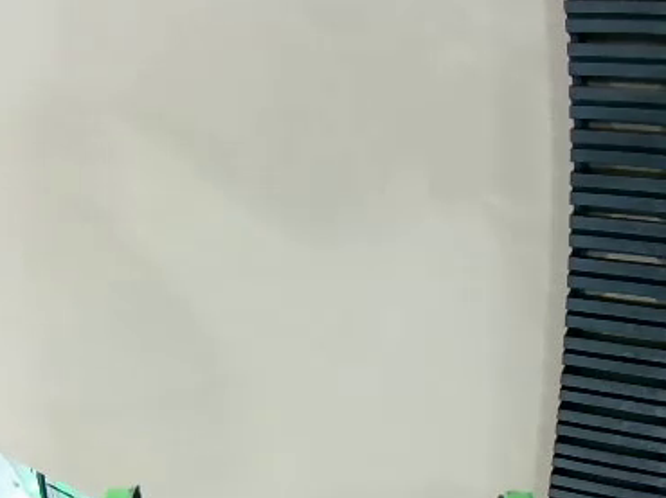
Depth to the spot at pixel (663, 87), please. 20.3 cm
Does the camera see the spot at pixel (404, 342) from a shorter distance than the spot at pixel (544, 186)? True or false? false
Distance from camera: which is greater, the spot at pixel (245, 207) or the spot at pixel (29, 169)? the spot at pixel (29, 169)
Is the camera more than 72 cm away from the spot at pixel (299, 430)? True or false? false
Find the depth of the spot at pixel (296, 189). 31.5 cm
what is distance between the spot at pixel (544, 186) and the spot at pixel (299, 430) 19.2 cm
